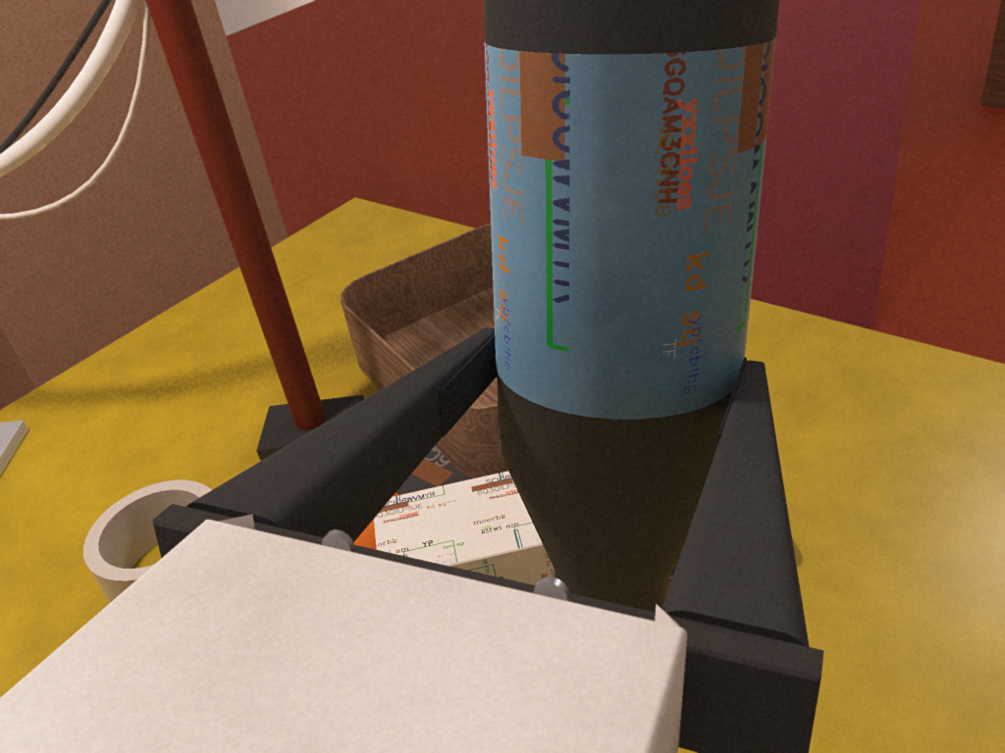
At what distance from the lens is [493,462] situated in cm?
69.0

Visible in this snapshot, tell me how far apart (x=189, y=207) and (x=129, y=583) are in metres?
1.027

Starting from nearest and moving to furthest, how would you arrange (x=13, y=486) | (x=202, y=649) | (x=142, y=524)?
(x=202, y=649), (x=142, y=524), (x=13, y=486)

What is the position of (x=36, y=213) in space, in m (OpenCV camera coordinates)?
(-0.335, -0.118, 0.644)

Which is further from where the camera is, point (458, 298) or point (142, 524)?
point (458, 298)

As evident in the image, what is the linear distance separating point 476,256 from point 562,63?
737 millimetres

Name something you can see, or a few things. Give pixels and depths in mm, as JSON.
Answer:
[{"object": "bottle", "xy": [621, 265], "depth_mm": 179}]

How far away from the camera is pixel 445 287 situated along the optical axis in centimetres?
89.5

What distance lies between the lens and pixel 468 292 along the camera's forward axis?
91.5cm

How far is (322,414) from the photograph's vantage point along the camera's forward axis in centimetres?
76.1

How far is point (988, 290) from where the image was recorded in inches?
91.52

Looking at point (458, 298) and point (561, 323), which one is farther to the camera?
point (458, 298)

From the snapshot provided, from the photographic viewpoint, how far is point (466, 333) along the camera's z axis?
0.865 metres

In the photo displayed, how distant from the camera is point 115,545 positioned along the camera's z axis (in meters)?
0.658

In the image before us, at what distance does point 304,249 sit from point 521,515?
24.84 inches

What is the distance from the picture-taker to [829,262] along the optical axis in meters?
2.116

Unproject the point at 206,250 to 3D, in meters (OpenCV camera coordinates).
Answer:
(-0.512, -0.218, 1.549)

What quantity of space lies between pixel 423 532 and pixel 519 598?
0.415 m
